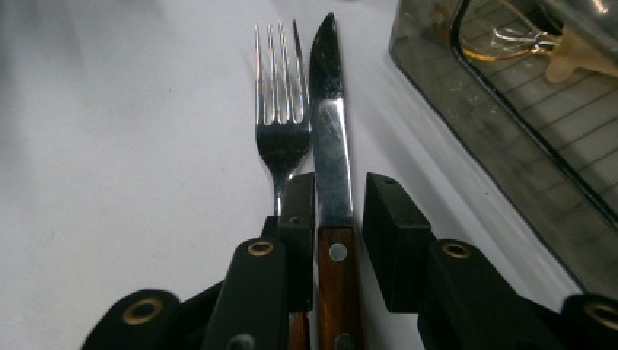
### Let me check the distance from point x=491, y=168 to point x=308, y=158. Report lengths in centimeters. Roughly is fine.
7 centimeters

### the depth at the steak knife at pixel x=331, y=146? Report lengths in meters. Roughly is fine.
0.11 meters

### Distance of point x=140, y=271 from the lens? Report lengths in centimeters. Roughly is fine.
12 centimeters

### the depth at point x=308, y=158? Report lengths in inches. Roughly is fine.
5 inches

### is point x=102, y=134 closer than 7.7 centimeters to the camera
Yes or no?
no

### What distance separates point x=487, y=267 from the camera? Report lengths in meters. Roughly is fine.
0.06 meters

